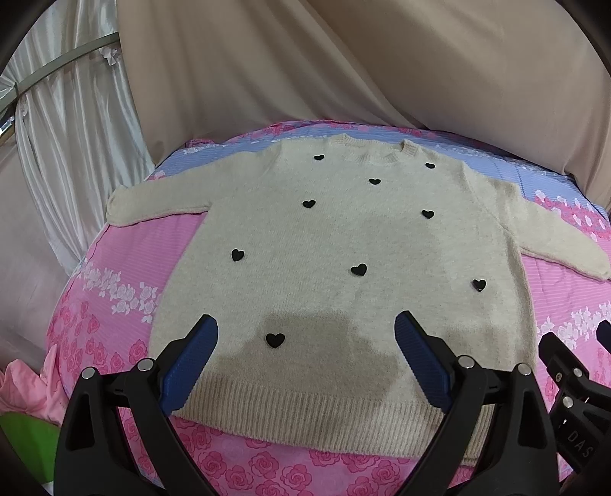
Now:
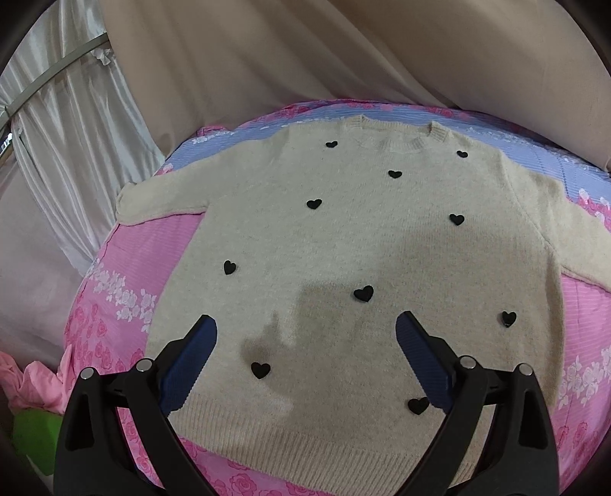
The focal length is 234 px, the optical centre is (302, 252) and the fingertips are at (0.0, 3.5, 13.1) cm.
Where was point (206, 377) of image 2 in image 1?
[221, 354]
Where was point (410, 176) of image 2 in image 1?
[387, 183]
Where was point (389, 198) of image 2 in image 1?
[371, 200]
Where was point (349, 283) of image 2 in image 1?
[346, 263]
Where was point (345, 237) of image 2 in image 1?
[338, 228]
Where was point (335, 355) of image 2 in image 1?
[342, 320]
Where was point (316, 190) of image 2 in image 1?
[310, 193]
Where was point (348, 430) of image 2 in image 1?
[363, 383]
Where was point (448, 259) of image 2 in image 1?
[423, 243]
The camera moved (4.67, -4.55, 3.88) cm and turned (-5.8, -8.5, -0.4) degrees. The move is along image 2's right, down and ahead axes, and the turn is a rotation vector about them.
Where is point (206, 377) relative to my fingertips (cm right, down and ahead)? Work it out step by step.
Same point in image 1: (221, 354)
Lens distortion: too large to triangulate
Depth: about 20.5 cm
Right of the camera: about -10.1 cm
Down from the camera: about 13.2 cm
From the fingertips = (right, down, depth) - fingertips = (-10.1, 13.2, 20.5) - (0.0, 3.5, 13.1) = (-10.1, 9.7, 7.4) cm
Would closing now pinch that exact spot? no
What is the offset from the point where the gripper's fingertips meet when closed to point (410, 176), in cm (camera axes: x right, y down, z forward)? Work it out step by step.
Same point in image 1: (387, 183)
Lens distortion: too large to triangulate
Depth: about 29.1 cm
Right of the camera: about 15.1 cm
Down from the camera: about -10.6 cm
From the fingertips = (right, down, depth) - fingertips = (15.1, -10.6, 29.1) - (0.0, 3.5, 13.1) = (15.1, -14.1, 16.0) cm
Would closing now pinch that exact spot? no
